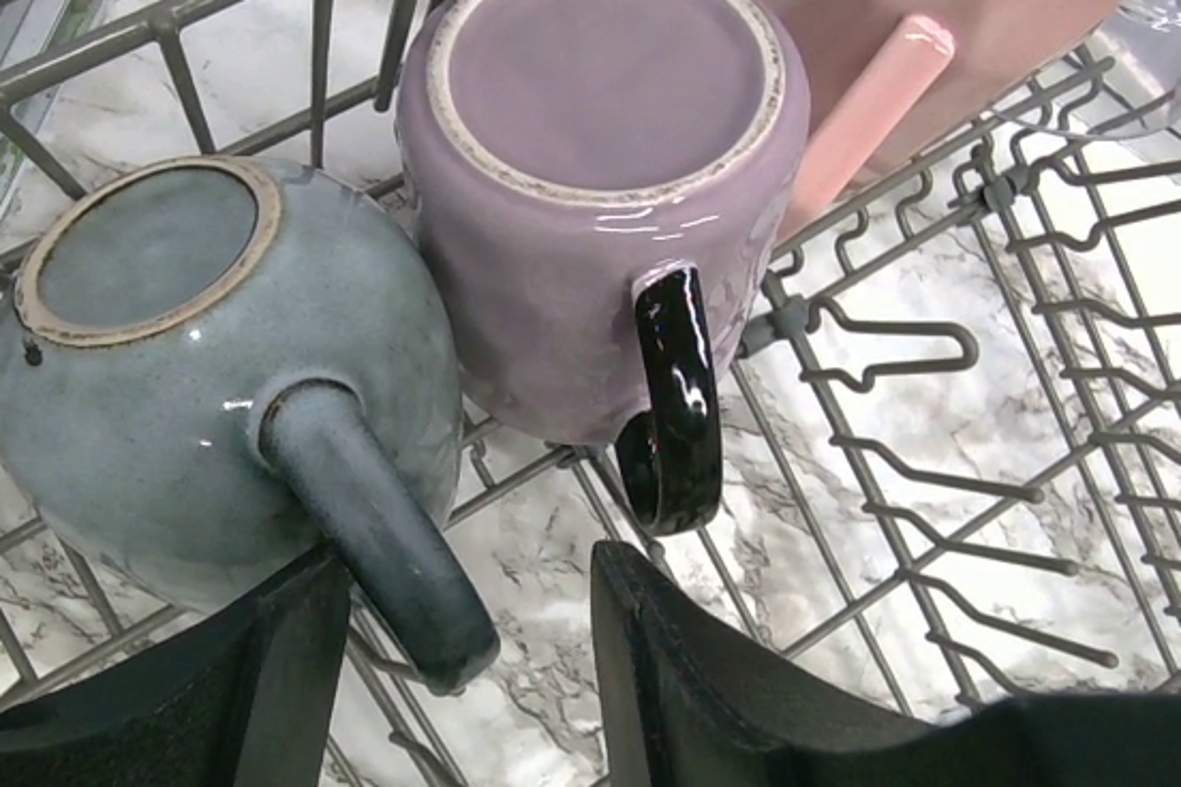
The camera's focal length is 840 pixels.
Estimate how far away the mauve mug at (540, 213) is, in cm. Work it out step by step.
Actual size ≈ 7.8 cm
Endpoints: (407, 181), (765, 267)
Size in the image = sqrt((765 - 407)^2 + (267 - 181)^2) = 368 px
Depth = focal length * actual size / size in the image = 840 * 7.8 / 368 = 17.8 cm
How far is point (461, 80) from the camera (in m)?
0.162
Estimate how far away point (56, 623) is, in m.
0.276
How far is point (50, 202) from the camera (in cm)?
27.3
